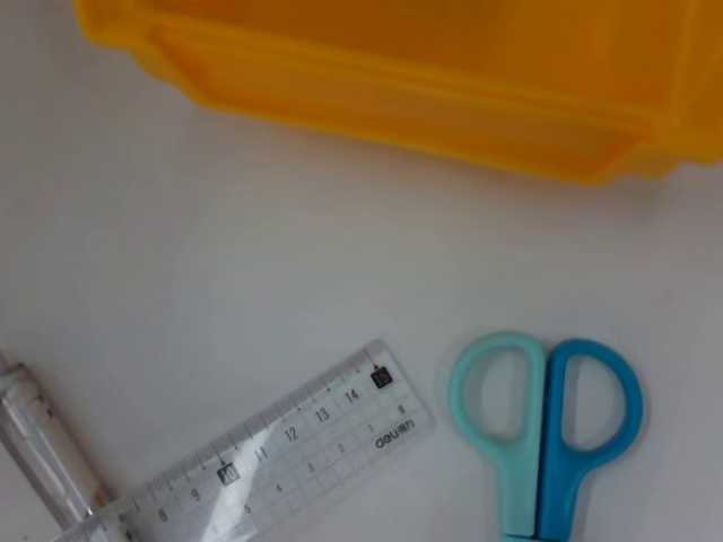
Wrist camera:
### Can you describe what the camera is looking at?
The view looks down on a plain white surface with a yellow-orange container along the top. Below it lie a clear ruler, a pair of scissors with light and dark blue handles, and part of a pen at the lower left. The ruler partly overlaps the pen, and the scissors are cut off by the bottom edge.

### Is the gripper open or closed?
The gripper can't be seen in this photo, so there's no way to tell.

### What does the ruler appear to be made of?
It appears to be made of clear plastic.

### How far are the pen near (45, 446) and the point at (534, 391) from each other, in cm?
13.9 cm.

### How far apart, point to point, are the point at (594, 253) and the point at (281, 409), in cm?
10.2 cm.

